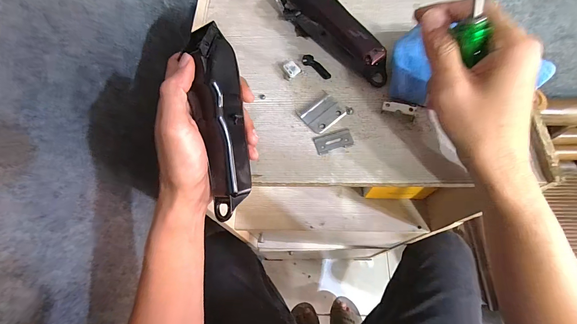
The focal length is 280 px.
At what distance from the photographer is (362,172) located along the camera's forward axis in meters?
0.296

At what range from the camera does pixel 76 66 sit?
0.354 m

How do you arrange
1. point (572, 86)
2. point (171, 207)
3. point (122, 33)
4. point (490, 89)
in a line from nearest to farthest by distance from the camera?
point (490, 89) < point (171, 207) < point (122, 33) < point (572, 86)

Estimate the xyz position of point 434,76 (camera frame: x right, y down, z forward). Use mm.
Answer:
(117, -69, 227)

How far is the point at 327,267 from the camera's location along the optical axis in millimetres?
1083

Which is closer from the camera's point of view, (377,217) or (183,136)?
(183,136)

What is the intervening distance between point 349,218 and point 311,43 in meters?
0.329

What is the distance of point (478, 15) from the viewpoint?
0.203 meters

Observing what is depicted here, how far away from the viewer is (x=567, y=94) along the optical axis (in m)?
0.654

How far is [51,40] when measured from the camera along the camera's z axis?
1.045 feet

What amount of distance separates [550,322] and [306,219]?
36.3 centimetres

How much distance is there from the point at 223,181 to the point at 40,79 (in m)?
0.239

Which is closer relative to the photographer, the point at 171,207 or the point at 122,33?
the point at 171,207

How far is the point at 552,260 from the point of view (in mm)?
220

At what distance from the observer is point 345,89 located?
337 mm

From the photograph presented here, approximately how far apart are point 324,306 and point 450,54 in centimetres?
102.6

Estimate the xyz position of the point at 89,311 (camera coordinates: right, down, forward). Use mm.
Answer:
(-263, 198, 373)

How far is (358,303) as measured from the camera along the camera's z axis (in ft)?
3.297

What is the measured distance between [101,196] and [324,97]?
333mm

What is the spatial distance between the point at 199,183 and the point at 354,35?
0.764 ft

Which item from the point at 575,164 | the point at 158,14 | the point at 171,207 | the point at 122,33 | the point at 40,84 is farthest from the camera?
the point at 575,164

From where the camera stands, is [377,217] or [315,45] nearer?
[315,45]

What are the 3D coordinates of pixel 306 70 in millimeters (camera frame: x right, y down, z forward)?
(23, -113, 350)
